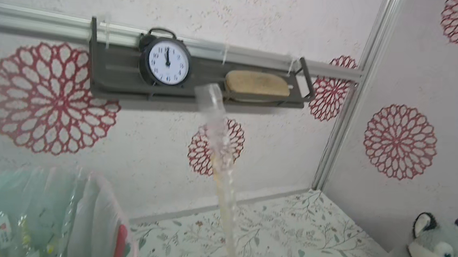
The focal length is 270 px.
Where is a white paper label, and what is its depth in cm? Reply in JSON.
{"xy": [2, 225], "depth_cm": 33.3}
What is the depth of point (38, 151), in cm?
51.4
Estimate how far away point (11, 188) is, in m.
0.34
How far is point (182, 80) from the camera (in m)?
0.47
